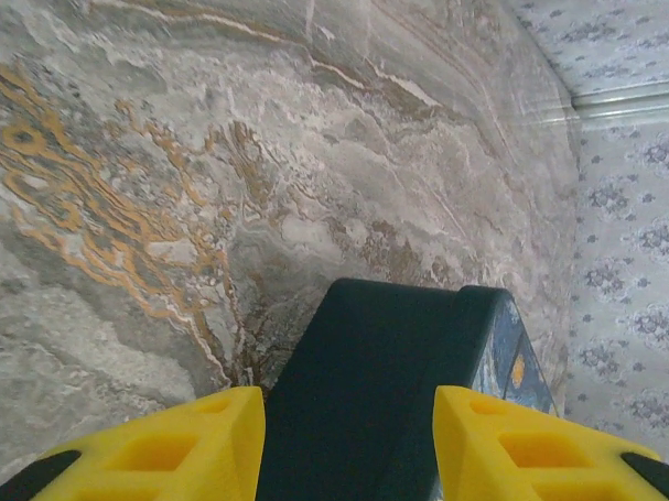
Operator: how far away is the surface at (158, 68) from the camera in this shot
Robot: Approx. 0.129 m
Operator: Can you estimate how far the surface at (261, 88) is from the surface at (276, 227)?
Robot: Approx. 0.052 m
Operator: What's the range from the camera to the surface at (228, 253)?
Robot: Approx. 0.151 m
Operator: Checking: how far is the surface at (363, 294) from my camera right now?
Robot: Approx. 0.177 m
Operator: Judge whether the surface at (276, 131) lies more than 0.3 m away from the camera.
Robot: No
Operator: Of the two, the surface at (261, 88) and the surface at (6, 300), which is closest to the camera?
Robot: The surface at (6, 300)
Operator: distance from camera to the surface at (276, 227)?
Robot: Approx. 0.168 m
